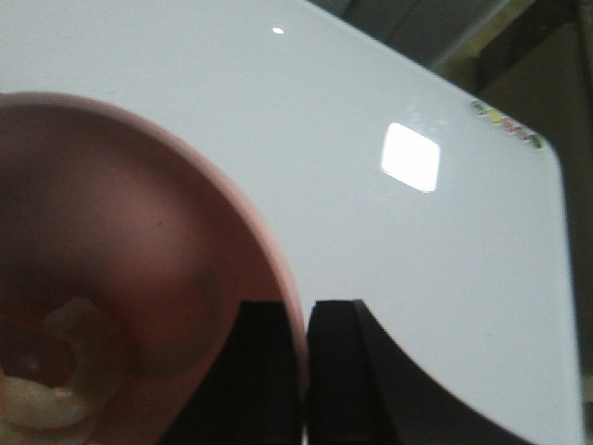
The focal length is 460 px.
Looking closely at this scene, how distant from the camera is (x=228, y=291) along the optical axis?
6.13 inches

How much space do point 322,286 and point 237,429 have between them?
360 millimetres

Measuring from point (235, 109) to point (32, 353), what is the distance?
1.153ft

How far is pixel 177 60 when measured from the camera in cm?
46.6

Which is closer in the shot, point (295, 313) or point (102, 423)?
point (295, 313)

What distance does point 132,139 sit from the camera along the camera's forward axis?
0.14m

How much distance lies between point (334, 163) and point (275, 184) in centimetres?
8.2

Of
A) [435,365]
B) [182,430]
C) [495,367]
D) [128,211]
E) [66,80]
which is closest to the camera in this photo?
[182,430]

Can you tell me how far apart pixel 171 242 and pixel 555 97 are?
1.36 meters

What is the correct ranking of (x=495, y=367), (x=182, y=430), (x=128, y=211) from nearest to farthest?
(x=182, y=430) < (x=128, y=211) < (x=495, y=367)

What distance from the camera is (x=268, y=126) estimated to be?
48.2 centimetres

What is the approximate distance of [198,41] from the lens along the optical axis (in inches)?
19.28

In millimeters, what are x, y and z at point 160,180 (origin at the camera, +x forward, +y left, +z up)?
(145, 42, 10)

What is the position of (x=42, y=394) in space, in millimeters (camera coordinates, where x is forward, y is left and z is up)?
(152, 83, -61)

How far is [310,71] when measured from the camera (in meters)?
0.55

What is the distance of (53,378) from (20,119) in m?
0.09

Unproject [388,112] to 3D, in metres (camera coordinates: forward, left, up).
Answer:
(0.575, -0.119, 0.125)

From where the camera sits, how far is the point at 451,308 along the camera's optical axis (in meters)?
0.48

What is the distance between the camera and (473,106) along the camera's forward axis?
25.97 inches

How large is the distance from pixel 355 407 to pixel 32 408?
0.402ft

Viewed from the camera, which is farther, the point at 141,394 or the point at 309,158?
the point at 309,158

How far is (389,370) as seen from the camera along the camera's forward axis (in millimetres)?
81

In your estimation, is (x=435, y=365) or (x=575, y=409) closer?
(x=435, y=365)
